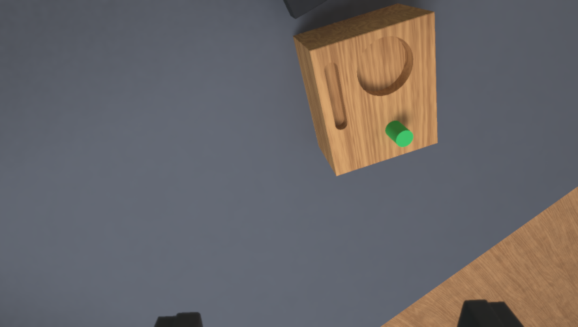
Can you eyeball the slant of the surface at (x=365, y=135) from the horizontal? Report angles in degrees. 0
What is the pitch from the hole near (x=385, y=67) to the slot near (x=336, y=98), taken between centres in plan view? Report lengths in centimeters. 4.1
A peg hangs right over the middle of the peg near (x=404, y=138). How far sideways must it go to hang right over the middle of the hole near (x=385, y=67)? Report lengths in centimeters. 5.1
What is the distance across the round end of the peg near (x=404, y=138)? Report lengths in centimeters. 1.4
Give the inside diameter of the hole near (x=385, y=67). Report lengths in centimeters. 4.3
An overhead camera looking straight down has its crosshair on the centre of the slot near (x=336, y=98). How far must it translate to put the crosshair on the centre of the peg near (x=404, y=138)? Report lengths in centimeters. 5.7
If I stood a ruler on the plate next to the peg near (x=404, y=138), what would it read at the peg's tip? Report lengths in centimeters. 1.9
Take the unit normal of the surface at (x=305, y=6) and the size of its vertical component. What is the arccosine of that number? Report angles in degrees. 0
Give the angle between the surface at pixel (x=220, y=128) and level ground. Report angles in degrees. 0
